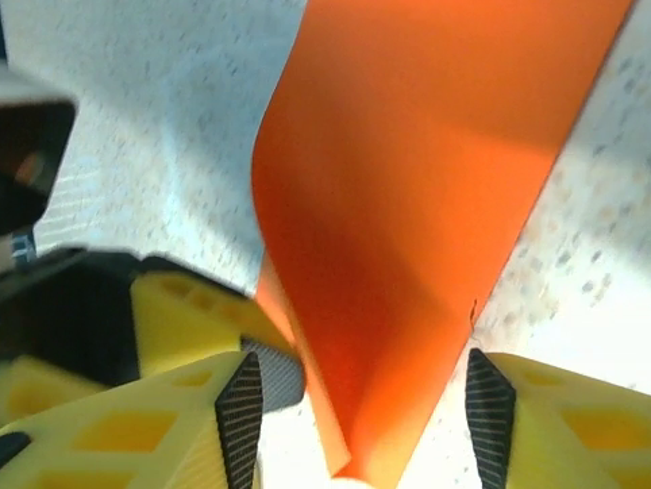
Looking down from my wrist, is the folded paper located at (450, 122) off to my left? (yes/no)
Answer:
No.
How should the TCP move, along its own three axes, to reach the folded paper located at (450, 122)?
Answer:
Right: 2.2 cm, then up: 2.6 cm, then forward: 6.0 cm.
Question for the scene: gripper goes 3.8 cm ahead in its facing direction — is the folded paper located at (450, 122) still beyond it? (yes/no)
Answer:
Yes.
